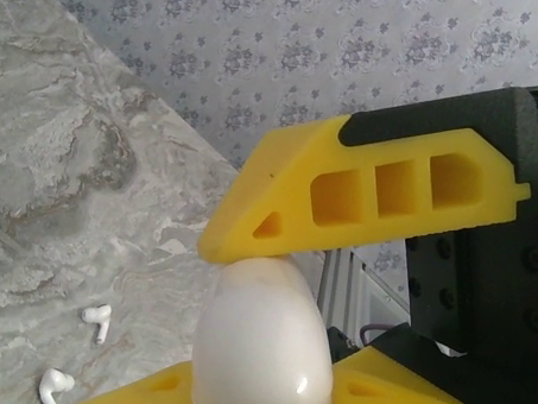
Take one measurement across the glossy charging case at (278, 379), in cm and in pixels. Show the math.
Actual span ≈ 2.1 cm
Endpoints: (192, 379), (331, 379)
Span in pixels = 331 - 192 = 139 px
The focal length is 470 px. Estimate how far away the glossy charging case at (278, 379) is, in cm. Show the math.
Distance from the camera = focal length * actual span / span in pixels = 470 * 2.1 / 139 = 7.1 cm
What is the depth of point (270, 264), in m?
0.081
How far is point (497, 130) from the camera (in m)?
0.083
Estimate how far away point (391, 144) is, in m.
0.083
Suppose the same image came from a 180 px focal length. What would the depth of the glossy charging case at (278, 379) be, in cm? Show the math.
Distance from the camera = focal length * actual span / span in pixels = 180 * 2.1 / 139 = 2.7 cm
